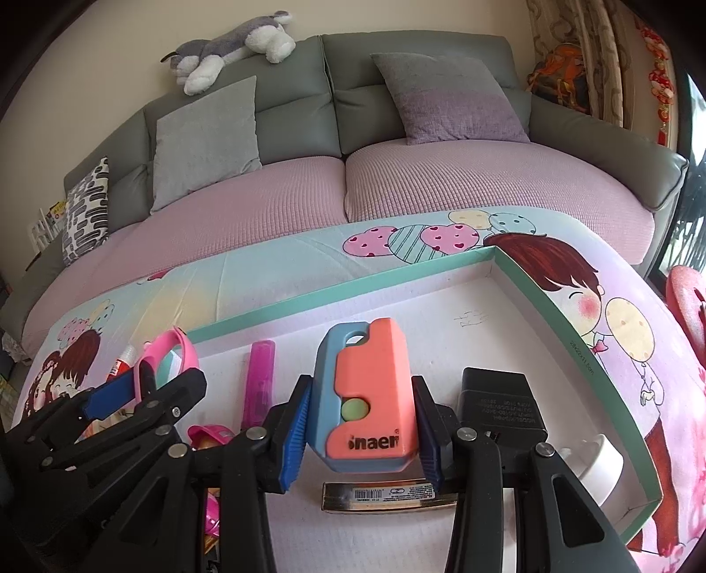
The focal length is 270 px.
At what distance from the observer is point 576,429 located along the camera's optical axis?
11.3 centimetres

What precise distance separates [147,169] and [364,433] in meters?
1.25

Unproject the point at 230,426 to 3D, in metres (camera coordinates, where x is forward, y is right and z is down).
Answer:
(0.157, -0.087, 0.078)

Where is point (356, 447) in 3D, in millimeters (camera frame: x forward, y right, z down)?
(83, -1, 46)

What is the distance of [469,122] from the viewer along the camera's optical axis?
1.881 feet

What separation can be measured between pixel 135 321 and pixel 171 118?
82.8 cm

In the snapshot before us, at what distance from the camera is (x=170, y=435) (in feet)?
0.23

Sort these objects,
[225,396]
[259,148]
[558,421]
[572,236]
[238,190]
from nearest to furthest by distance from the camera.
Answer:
[558,421], [225,396], [572,236], [238,190], [259,148]

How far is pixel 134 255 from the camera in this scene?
1.457 feet

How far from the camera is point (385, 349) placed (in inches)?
4.55

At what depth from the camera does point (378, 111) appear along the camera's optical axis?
0.67m

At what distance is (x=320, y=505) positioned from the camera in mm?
117

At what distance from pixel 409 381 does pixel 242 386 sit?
131mm

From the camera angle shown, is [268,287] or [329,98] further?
[329,98]

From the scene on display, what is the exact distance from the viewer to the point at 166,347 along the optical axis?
0.15 m

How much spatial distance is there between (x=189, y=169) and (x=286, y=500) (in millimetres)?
854

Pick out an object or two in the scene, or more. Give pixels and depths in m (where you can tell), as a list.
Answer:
- plush dog (230, 48)
- flat gold bar (388, 496): 0.101 m
- tray (353, 303): 0.203 m
- magenta marker (260, 383): 0.168 m
- black charger (498, 405): 0.115 m

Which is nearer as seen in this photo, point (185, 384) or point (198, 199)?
point (185, 384)
